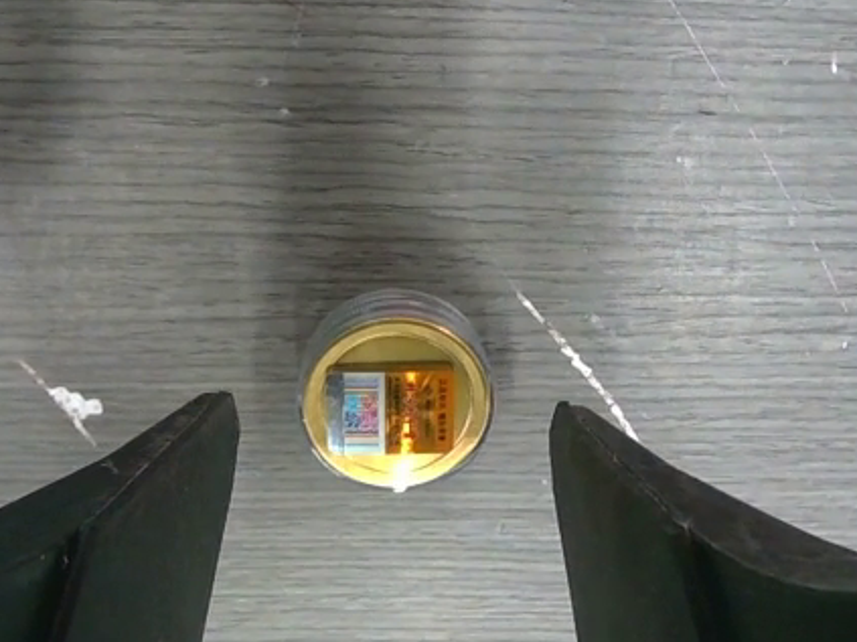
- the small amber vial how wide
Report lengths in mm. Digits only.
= 37
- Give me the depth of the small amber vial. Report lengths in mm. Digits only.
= 154
